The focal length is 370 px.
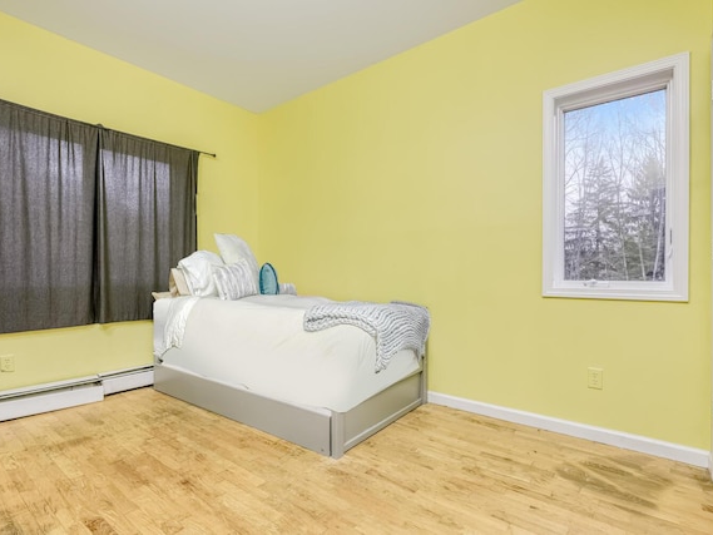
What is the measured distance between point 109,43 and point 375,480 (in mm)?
3444

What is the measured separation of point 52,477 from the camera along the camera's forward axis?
171cm

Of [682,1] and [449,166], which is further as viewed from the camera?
[449,166]

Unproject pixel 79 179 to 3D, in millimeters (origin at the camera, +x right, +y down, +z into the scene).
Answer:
(-2037, -647, 2739)

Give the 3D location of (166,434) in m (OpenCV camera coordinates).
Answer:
(-1.11, 0.97, 2.17)

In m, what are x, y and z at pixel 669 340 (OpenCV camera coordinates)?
(1.57, 0.36, 1.86)

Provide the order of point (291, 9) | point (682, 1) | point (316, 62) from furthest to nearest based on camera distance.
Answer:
1. point (316, 62)
2. point (291, 9)
3. point (682, 1)

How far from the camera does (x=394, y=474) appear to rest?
5.71ft

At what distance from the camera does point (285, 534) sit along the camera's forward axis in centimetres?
135

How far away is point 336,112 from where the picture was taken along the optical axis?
3.29 meters

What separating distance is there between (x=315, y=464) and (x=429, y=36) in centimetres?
284

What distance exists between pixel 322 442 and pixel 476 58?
2.56 m

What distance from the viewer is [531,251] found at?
88.8 inches

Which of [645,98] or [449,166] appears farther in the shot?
[449,166]

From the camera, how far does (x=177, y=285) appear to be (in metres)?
2.93

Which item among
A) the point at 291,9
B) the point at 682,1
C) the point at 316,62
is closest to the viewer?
the point at 682,1

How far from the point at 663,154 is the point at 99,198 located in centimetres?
368

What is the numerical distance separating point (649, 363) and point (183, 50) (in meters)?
3.70

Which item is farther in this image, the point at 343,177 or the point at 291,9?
the point at 343,177

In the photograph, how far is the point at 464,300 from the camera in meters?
2.52

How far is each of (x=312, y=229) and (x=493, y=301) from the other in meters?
1.77

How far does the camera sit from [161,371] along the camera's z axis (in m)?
2.90

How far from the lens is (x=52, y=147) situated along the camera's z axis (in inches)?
102
